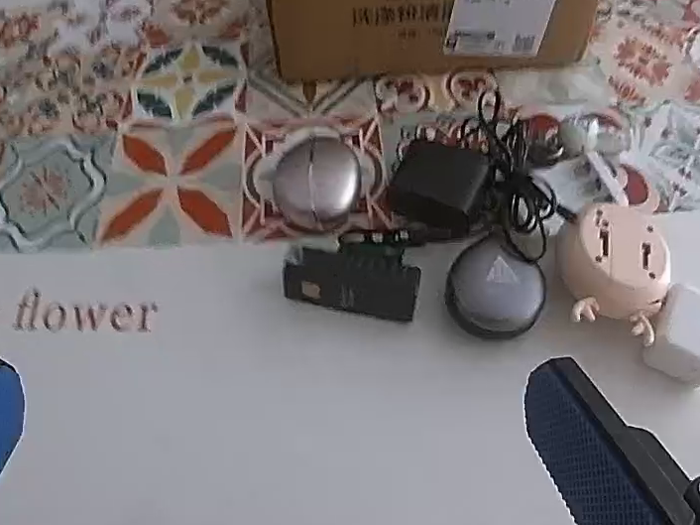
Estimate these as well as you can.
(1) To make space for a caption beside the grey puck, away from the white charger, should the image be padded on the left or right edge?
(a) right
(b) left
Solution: (b) left
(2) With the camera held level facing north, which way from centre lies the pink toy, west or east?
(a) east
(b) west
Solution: (a) east
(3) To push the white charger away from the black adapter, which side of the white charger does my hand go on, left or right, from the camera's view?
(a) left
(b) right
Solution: (a) left
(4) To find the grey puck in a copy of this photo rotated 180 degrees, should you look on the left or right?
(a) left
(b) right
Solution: (a) left
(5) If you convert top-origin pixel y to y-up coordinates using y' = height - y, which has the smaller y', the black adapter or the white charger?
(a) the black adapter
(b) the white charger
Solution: (b) the white charger
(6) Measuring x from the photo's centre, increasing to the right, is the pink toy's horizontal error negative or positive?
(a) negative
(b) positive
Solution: (b) positive
